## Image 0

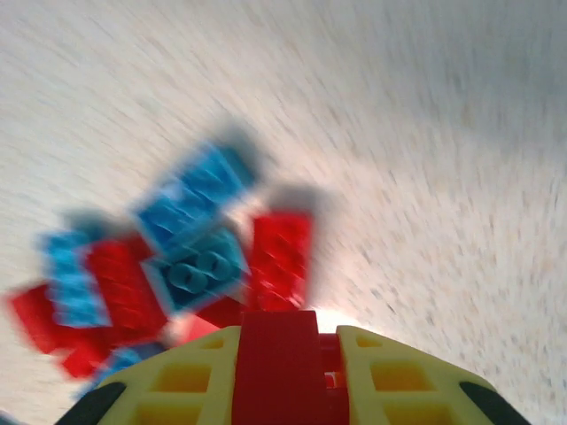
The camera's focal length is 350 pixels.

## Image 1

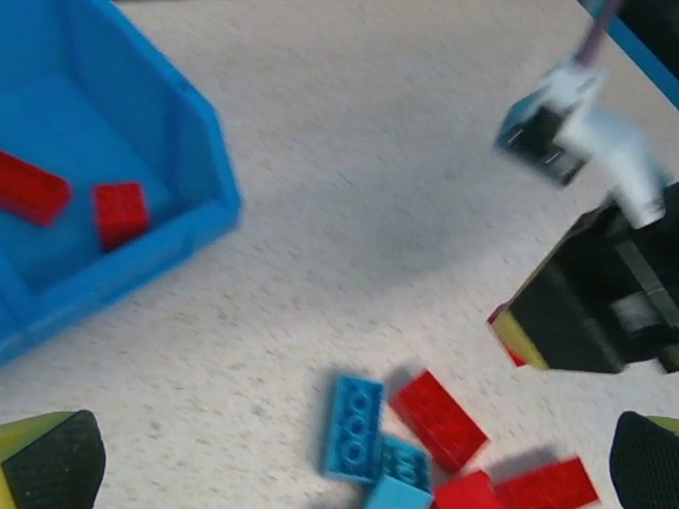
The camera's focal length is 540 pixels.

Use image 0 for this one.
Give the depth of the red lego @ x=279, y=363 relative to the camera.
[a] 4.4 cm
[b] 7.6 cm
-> b
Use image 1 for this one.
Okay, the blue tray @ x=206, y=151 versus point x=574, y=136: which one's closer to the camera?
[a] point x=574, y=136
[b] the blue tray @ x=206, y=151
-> a
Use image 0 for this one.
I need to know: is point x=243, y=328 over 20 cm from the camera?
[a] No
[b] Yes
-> a
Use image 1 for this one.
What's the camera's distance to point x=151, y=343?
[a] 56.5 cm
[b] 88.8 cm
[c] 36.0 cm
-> c
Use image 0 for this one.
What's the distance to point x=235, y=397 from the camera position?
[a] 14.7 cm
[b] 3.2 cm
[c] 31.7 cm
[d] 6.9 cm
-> d
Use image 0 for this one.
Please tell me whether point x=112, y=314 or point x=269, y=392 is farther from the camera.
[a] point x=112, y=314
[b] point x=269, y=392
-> a
